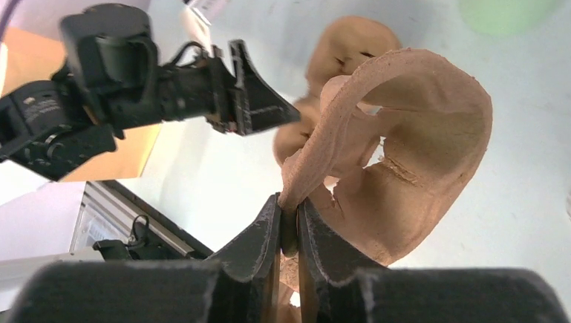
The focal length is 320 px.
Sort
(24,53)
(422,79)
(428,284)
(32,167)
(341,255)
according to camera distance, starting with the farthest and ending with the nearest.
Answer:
(24,53) → (32,167) → (422,79) → (341,255) → (428,284)

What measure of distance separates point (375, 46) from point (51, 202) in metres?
0.786

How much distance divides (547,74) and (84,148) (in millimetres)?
492

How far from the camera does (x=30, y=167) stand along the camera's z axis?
28.2 cm

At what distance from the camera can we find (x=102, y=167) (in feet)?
1.997

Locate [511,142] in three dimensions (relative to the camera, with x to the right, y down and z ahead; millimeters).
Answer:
(265, -22, 364)

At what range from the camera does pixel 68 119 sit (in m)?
0.281

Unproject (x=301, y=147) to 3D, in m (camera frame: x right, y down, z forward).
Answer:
(0.022, -0.019, 0.443)

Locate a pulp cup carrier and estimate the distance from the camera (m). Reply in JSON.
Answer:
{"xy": [421, 134], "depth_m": 0.162}

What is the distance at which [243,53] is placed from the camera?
13.13 inches

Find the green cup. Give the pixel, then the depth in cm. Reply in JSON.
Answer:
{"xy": [506, 5], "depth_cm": 36.6}

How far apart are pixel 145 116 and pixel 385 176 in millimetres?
256

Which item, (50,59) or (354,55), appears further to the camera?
(50,59)

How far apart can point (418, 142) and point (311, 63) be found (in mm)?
292

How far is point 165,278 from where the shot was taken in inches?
1.28

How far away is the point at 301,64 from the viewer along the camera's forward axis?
0.506m

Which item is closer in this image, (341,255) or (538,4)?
(341,255)

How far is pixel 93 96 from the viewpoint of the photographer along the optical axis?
28.9 cm

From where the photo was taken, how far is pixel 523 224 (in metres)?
0.357
